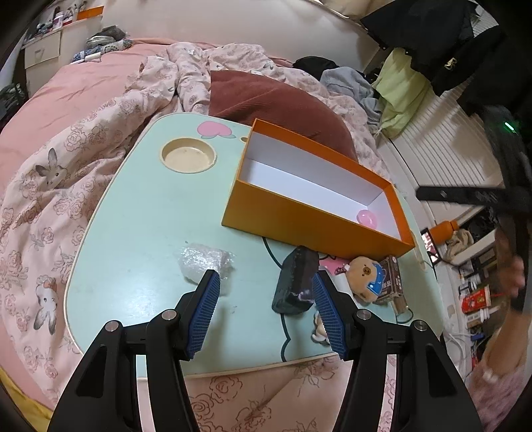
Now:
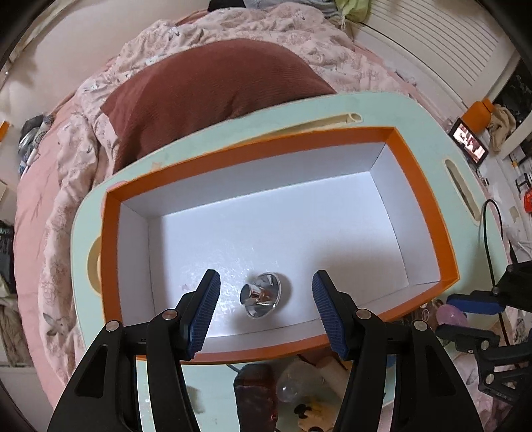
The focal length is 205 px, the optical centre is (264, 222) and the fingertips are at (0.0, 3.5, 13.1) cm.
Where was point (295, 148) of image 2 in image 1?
[341, 164]
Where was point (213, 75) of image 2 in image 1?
[313, 115]
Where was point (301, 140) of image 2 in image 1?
[345, 161]
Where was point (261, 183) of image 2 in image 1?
[312, 175]
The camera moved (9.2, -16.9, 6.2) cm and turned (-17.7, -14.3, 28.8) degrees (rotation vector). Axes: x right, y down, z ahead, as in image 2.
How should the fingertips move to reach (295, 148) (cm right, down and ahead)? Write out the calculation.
Match in image 1: (341, 164)
Lens distortion: too large to triangulate
Depth: about 14.2 cm
Right of the camera: about 2.2 cm
Down from the camera: about -5.4 cm
From the fingertips = (right, down, depth) - fingertips = (2.2, -5.4, 14.2) - (0.0, 3.5, 13.1) = (2.2, -8.9, 1.1) cm
Between the fingers? no
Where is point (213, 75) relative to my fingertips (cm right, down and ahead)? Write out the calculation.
Match in image 1: (313, 115)
Lens distortion: large, but it mostly cancels out here
Without the rotation = (313, 115) rotated by (17.7, 14.3, -28.8) degrees = (291, -26)
Shift in y = -26 - 75 = -101 px
Pixels from centre = -26 - 222 = -248 px
Depth = (focal length * move down - pixels from centre * move ahead) / shift = (205 * (-16.9) - (-248) * 6.2) / (-101) = (-3464.5 - (-1537.6)) / (-101) = -1926.9 / (-101) = 19.1 cm
Right of the camera: about -6.0 cm
Down from the camera: about -17.4 cm
From the fingertips = (right, down, depth) - fingertips = (-6.0, -17.4, 19.1) - (0.0, 3.5, 13.1) = (-6.0, -20.9, 6.0) cm
Between the fingers? no
